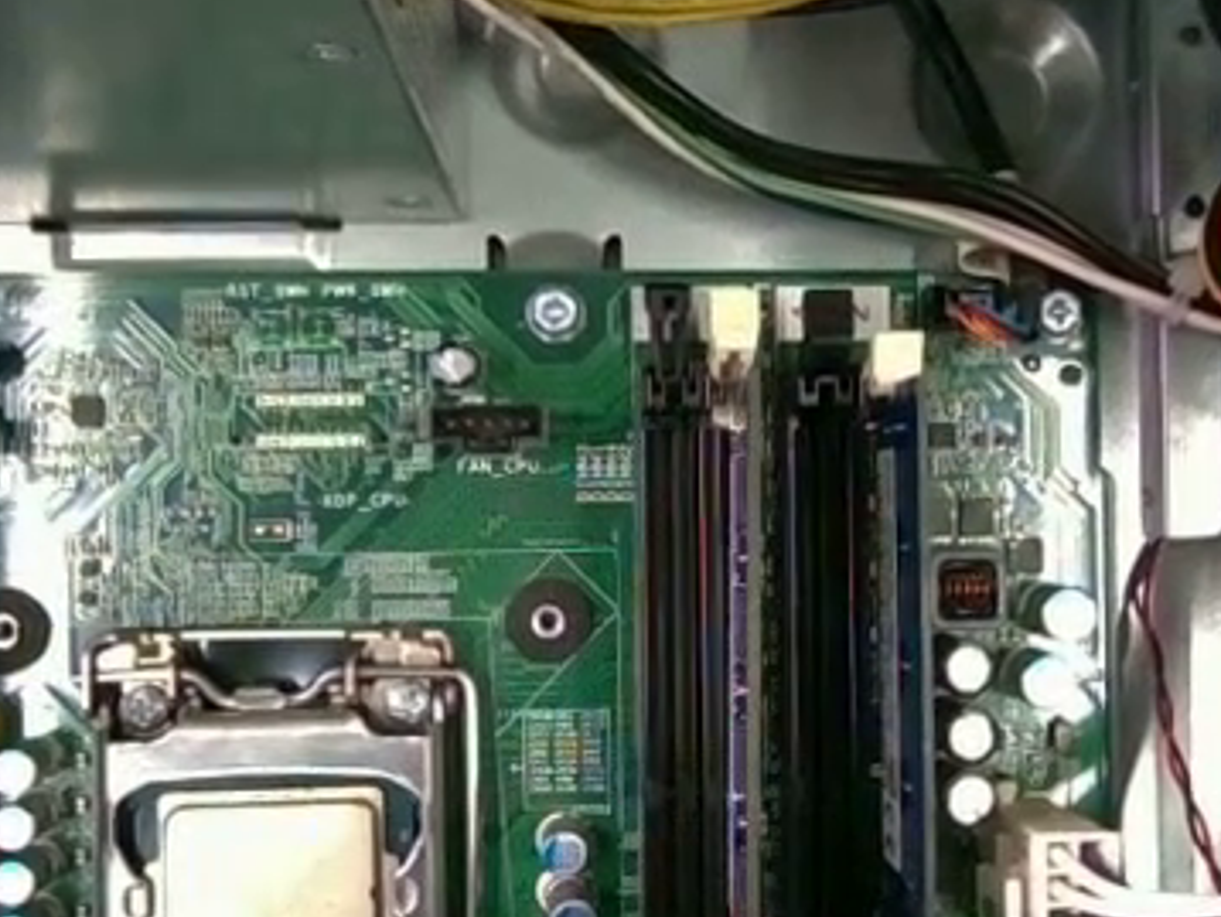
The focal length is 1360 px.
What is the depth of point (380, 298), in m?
0.191
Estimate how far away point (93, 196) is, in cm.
17.9
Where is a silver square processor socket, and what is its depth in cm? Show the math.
Pixel: (274, 870)
Edge pixels: (158, 912), (383, 907)
Span in the image = sqrt((383 - 158)**2 + (912 - 907)**2) = 225 px
Physical span ~ 3.0 cm
Depth = focal length * physical span / span in the image = 1360 * 3.0 / 225 = 18.1 cm
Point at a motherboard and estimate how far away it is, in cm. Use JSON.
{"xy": [189, 720], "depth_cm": 18.4}
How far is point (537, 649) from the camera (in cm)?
19.1
